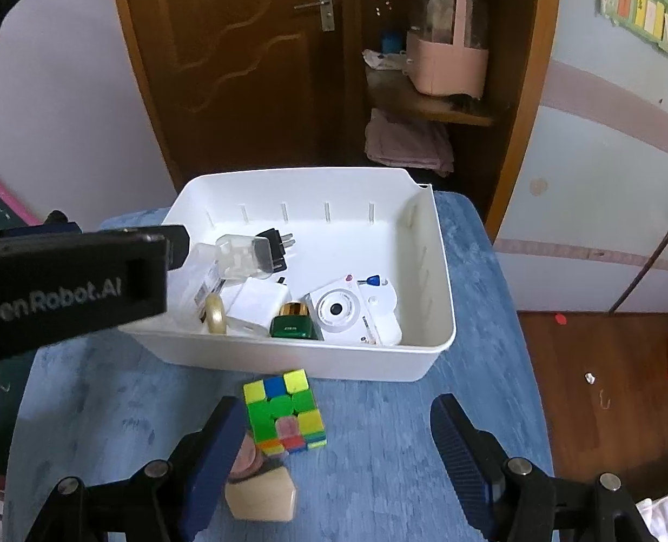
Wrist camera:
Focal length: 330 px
Check: the surface at column 435, row 257 nearer than 80 cm to camera?
Yes

Say the depth of the surface at column 351, row 125.
Roughly 123.0 cm

How far away from the viewer does the surface at column 208, row 278 sit?
Roughly 34.6 cm

distance camera the surface at column 369, row 400
Roughly 29.0 cm

Judge whether the surface at column 286, row 307 lies more than 67 cm away from the camera.
No

The surface at column 486, row 273 or the surface at column 393, row 321, which one's closer?
The surface at column 393, row 321

